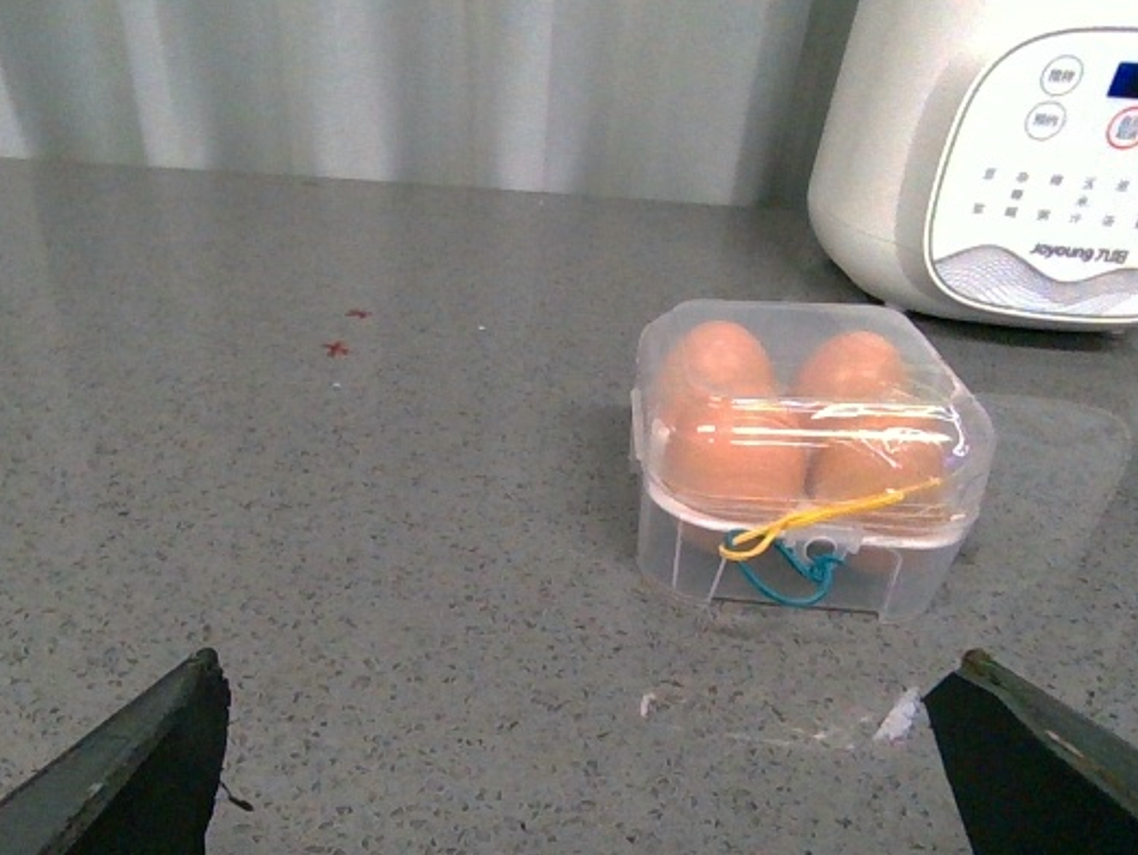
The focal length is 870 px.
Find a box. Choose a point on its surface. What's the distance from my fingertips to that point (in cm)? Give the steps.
Where the fingertips would meet: pixel (576, 682), depth ≈ 10.2 cm
Box: pixel (814, 448), depth ≈ 24.5 cm
Forward = object depth − fingertip depth = 24.5 − 10.2 = 14.3 cm
Right of the fingertips ≈ 8.0 cm
Down from the fingertips ≈ -3.6 cm
Straight-line distance = √(forward² + right² + down²) = √(14.3² + 8.0² + (-3.6)²) = 16.8 cm
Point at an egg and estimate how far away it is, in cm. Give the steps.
Position in the image: (735, 454)
Edge pixels: (664, 455), (806, 463)
Size in pixels = √((806 − 664)² + (463 − 455)²) = 142 px
Real size ≈ 4.0 cm
Depth = focal length × real size / size in pixels = 870 × 4.0 / 142 = 24.5 cm
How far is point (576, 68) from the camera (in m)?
0.671
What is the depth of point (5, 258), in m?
0.512
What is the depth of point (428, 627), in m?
0.254
